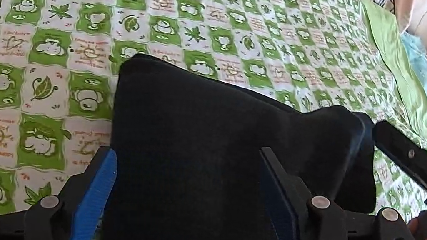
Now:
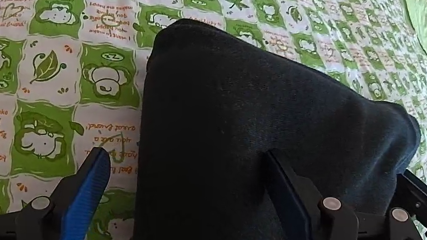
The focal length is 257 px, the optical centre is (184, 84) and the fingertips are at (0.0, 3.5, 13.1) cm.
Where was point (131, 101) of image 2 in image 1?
[105, 115]
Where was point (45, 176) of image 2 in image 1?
[43, 168]
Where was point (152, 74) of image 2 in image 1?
[119, 97]
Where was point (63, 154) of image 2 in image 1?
[56, 152]
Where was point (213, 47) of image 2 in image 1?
[166, 77]
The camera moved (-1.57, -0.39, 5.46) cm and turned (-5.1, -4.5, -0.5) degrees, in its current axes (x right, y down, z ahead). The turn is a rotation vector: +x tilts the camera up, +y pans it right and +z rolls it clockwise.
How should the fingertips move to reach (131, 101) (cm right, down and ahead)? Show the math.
In image 1: (105, 115)
Lens distortion: too large to triangulate
Depth by eye ≈ 15.8 cm
Right of the camera ≈ -3.4 cm
Down from the camera ≈ 1.1 cm
From the fingertips = (right, down, depth) − fingertips = (-3.4, 1.1, 15.8) − (0.0, 3.5, 13.1) = (-3.4, -2.4, 2.7) cm
Would closing now pinch that exact spot? no
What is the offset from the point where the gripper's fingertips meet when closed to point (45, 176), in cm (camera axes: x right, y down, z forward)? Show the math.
In image 1: (43, 168)
Lens distortion: large, but it mostly cancels out here
With the camera's turn undone = (43, 168) rotated by (5.1, 4.5, 0.5) degrees = (71, 140)
Parallax in y = 140 − 176 = -36 px
Pixels from centre = 140 − 84 = 56 px
Depth = (focal length × move down − pixels from centre × move ahead) ÷ parallax = (257 × (-0.39) − 56 × 5.46) ÷ (-36) = (-100.23 − 305.76) ÷ (-36) = -405.99 ÷ (-36) = 11.3 cm
Right of the camera ≈ -7.2 cm
Down from the camera ≈ 4.8 cm
From the fingertips = (right, down, depth) − fingertips = (-7.2, 4.8, 11.3) − (0.0, 3.5, 13.1) = (-7.2, 1.3, -1.8) cm
Would closing now pinch that exact spot? no
